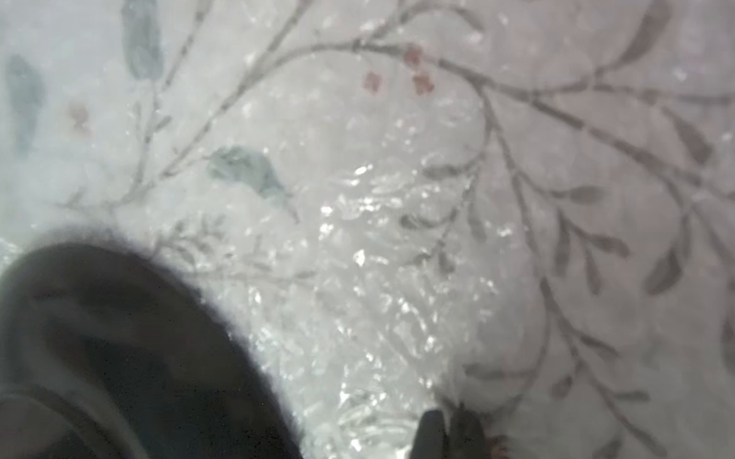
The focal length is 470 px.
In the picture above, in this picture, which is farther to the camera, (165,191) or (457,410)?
(165,191)

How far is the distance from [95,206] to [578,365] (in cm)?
13.6

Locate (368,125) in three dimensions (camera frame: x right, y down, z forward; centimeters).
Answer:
(0.1, -1.9, 9.3)

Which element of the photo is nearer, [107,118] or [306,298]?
[306,298]

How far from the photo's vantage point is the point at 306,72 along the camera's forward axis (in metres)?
0.098

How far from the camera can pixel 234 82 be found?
0.360ft

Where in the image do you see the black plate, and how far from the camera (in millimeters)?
(130, 418), 136 millimeters

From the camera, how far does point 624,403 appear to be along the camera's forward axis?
8.0 centimetres

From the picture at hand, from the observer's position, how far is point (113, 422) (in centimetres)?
13.8

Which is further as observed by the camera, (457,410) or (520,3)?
(457,410)

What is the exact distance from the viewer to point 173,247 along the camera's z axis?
13.7 centimetres

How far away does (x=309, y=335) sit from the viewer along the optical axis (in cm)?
11.8

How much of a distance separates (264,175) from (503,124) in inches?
2.27

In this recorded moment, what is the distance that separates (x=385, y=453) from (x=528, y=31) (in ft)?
0.299

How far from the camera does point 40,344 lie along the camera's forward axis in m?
0.155

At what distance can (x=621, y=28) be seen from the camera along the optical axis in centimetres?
6.4

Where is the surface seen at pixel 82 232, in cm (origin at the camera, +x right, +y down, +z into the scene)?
(-8.2, -0.1, 15.9)

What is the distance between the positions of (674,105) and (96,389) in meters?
0.148
